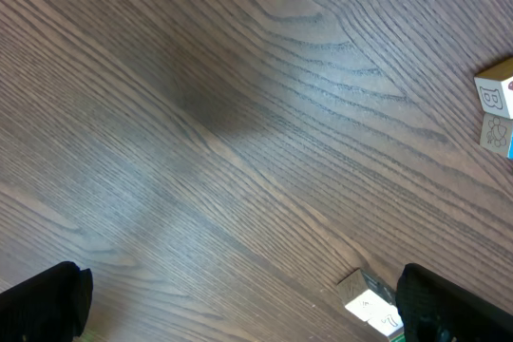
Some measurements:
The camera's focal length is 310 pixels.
Q1. Given the gripper's current pointing direction, how far ahead of the fingertips is the small cube at 506,82?
A1. 14.1 centimeters

Q2. Which way, and how far, should the hand shift sideways to be centered on the small cube at 506,82?
A2. 18.6 centimeters to the right

Q3. To have my jaws aim straight at the small cube at 506,82, which way in my camera view: up or down?
A3. up

